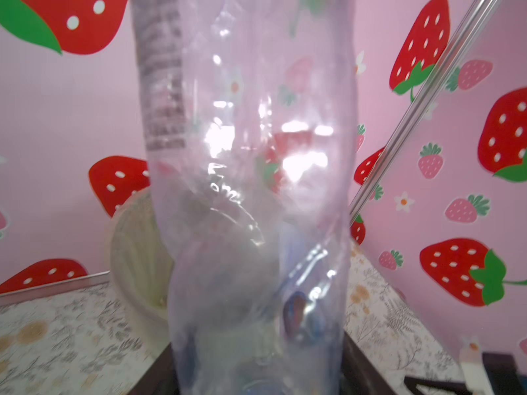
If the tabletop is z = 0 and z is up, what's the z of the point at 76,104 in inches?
It's 14.0 in up.
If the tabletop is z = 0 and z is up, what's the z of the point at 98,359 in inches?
Its height is 0.0 in.
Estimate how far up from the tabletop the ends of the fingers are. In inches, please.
The tips are 16.5 in up.
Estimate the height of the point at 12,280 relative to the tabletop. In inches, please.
Its height is 0.8 in.
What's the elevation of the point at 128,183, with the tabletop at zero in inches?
It's 8.6 in up.
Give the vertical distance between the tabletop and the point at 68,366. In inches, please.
Its height is 0.0 in.
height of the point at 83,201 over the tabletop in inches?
It's 7.4 in up.
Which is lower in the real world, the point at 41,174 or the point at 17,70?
It's the point at 41,174.
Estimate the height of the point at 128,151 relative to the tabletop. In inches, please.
Its height is 11.2 in.
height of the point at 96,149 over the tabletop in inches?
Its height is 11.4 in.
